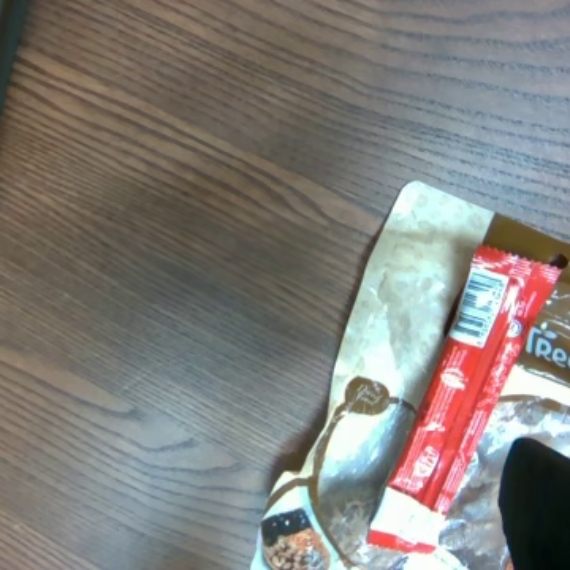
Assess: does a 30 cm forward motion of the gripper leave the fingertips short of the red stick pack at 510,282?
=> No.
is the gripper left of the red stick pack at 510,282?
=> Yes.
